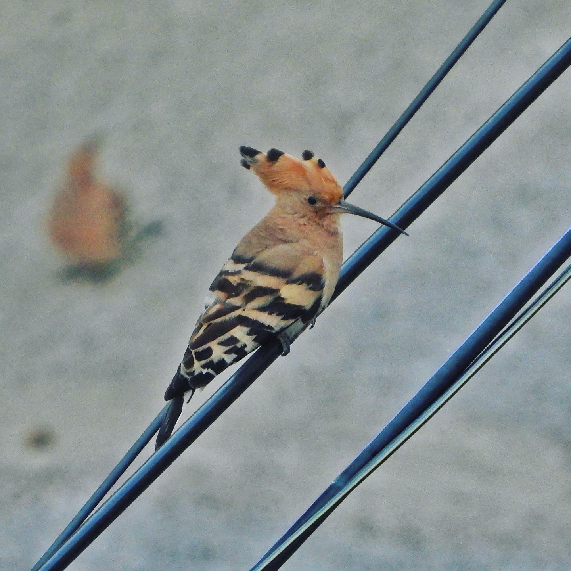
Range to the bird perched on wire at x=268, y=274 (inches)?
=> The bird perched on wire at x=268, y=274 is at a depth of 34.7 in.
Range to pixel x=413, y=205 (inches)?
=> Pixel x=413, y=205 is at a depth of 27.1 in.
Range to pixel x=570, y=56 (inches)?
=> Pixel x=570, y=56 is at a depth of 24.1 in.
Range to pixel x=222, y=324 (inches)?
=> Pixel x=222, y=324 is at a depth of 33.8 in.
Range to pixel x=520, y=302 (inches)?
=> Pixel x=520, y=302 is at a depth of 23.1 in.
